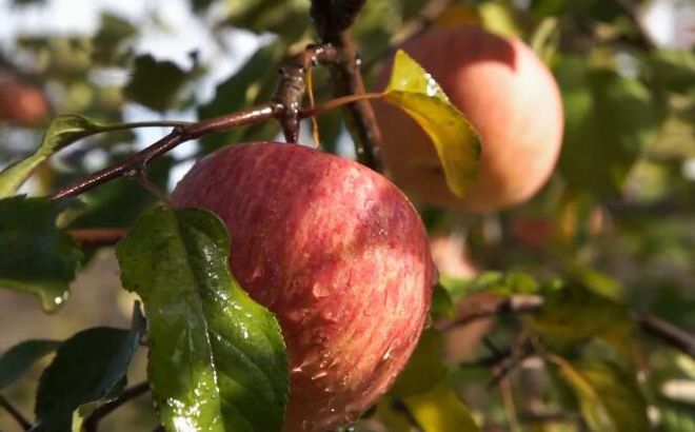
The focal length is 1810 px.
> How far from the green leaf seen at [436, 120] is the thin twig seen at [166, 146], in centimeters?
Roughly 9.5 cm.
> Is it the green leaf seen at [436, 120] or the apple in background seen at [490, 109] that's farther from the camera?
The apple in background.
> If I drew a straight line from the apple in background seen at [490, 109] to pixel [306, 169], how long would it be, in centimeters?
Roughly 23.3 cm.
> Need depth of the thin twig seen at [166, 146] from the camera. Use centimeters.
Roughly 51.8 cm.
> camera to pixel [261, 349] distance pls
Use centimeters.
Roughly 48.4 cm.
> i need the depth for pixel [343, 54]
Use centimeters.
Roughly 56.7 cm.
